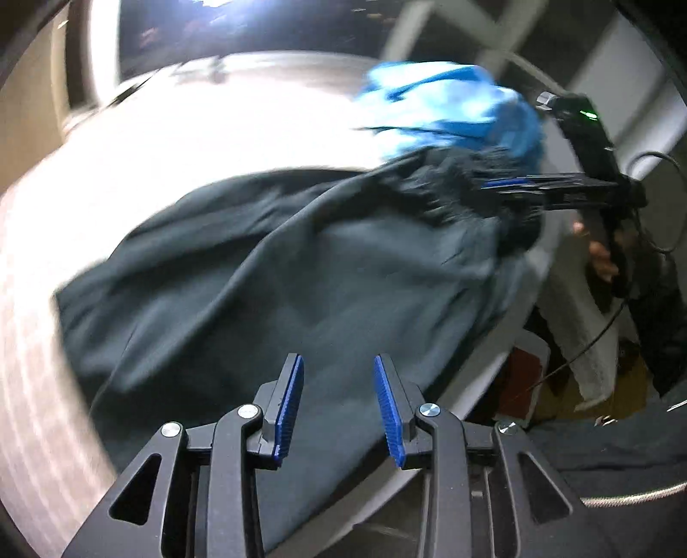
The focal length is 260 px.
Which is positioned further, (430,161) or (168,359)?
(430,161)

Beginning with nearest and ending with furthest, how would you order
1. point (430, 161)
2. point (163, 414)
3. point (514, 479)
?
point (514, 479) < point (163, 414) < point (430, 161)

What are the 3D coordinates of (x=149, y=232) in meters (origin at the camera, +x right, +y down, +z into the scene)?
(-0.144, -0.041, 0.157)

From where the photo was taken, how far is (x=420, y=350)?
7.25 inches

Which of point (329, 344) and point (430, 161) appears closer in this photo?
point (329, 344)

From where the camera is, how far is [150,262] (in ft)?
0.494

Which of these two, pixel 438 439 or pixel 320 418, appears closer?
pixel 438 439

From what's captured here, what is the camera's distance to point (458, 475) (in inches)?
1.87

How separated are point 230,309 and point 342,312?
76mm

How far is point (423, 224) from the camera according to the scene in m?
0.242

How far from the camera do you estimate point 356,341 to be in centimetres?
17.8

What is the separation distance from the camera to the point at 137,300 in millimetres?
143

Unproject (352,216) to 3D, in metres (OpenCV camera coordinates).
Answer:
(0.009, -0.059, 0.215)

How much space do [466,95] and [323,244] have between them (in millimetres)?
321

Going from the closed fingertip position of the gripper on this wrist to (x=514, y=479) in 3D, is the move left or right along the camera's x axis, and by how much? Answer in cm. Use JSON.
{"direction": "right", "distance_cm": 4.3}

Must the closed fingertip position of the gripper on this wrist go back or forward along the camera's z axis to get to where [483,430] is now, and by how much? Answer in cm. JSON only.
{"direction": "back", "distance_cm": 6.4}

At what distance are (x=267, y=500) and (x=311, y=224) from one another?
198 millimetres

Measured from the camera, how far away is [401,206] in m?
0.237

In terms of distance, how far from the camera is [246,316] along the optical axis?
0.535ft

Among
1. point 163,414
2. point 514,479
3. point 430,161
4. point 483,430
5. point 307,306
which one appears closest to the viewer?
point 514,479

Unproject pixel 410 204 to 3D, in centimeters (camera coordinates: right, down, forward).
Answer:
(6.7, -7.9, 24.1)

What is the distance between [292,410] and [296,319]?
95 mm

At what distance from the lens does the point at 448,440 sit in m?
0.061

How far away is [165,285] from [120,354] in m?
0.059

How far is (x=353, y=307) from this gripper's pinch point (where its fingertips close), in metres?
0.060

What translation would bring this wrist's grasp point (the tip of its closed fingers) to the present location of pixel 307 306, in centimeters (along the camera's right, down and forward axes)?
(-2.4, -2.1, 5.1)

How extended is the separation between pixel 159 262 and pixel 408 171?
9.46 inches
